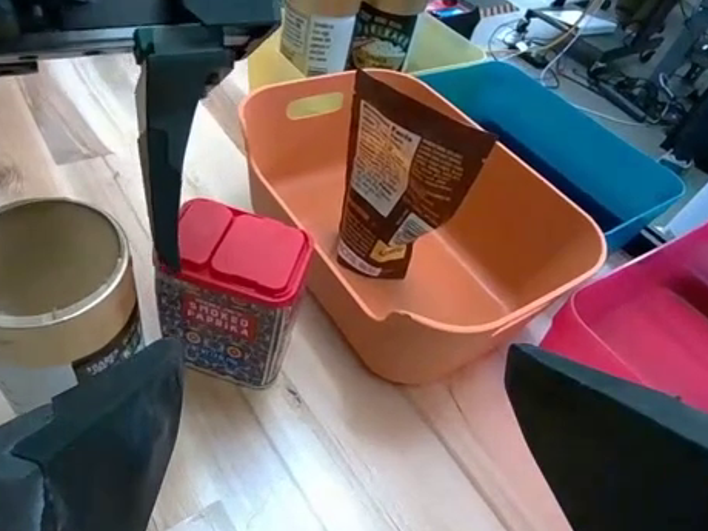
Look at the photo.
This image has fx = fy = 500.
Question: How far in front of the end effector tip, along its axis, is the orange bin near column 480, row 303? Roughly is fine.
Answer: Roughly 0.20 m.

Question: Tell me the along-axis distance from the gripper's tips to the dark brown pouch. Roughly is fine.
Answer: Roughly 0.18 m.

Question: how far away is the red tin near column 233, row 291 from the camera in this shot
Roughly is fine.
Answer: Roughly 0.21 m.

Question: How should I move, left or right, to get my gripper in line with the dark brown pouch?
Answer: Right.

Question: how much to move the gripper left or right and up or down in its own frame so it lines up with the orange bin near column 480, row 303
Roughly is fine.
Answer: Right 0.10 m, then down 0.08 m.

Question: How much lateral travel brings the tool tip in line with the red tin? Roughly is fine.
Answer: Left 0.04 m.

